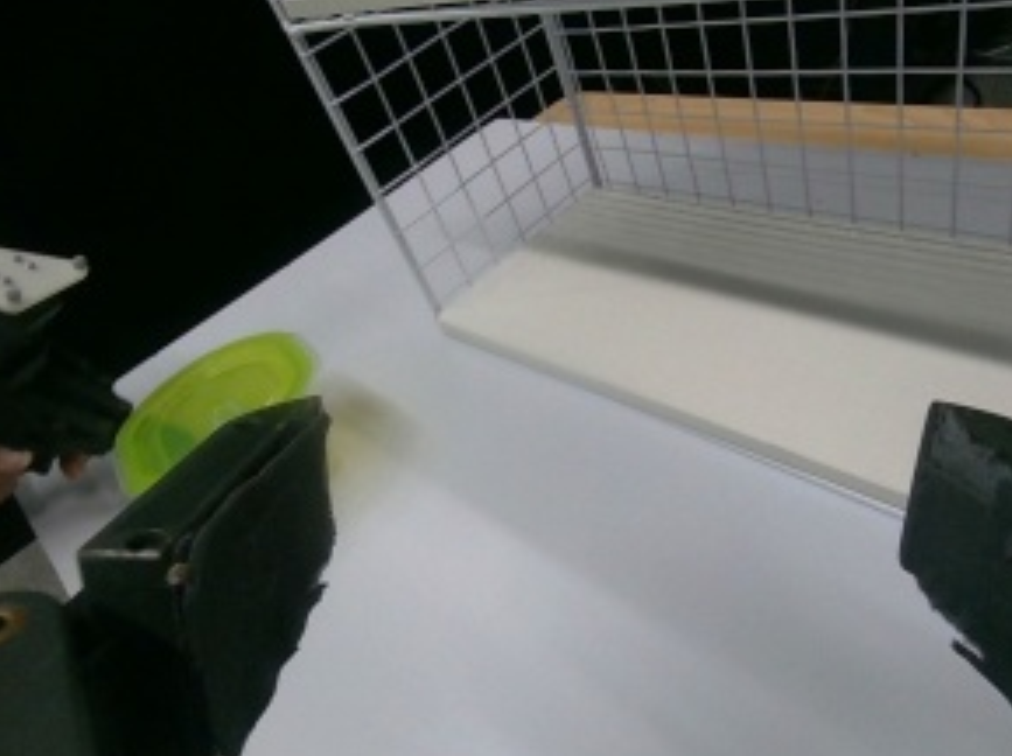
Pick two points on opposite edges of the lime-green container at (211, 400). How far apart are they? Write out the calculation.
Physical size ≈ 12.0 cm
Edges: (116, 456), (305, 343)
Size in the image = sqrt((305 - 116)^2 + (456 - 343)^2) = 220 px
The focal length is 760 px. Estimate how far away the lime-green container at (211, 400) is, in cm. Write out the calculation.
Depth = focal length * physical size / size in the image = 760 * 12.0 / 220 = 41.5 cm
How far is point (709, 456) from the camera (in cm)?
33.2
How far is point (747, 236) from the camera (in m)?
0.418
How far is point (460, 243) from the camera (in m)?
0.554
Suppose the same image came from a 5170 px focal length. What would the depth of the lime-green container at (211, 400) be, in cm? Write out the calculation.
Depth = focal length * physical size / size in the image = 5170 * 12.0 / 220 = 282.0 cm
